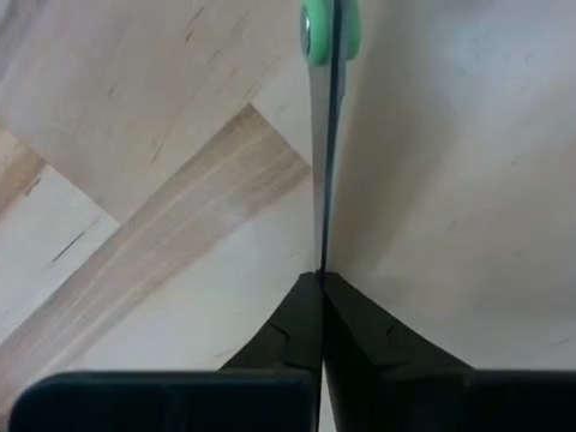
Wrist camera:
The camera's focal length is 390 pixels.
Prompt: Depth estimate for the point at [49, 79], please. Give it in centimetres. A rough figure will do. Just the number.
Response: 9

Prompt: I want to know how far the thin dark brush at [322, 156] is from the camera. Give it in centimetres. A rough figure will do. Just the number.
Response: 9

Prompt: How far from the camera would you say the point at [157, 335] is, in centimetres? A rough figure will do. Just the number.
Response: 12

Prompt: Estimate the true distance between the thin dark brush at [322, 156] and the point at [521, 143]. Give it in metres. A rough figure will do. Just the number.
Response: 0.04

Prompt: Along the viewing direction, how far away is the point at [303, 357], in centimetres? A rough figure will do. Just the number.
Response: 6

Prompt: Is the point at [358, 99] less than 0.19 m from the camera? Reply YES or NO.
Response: YES.

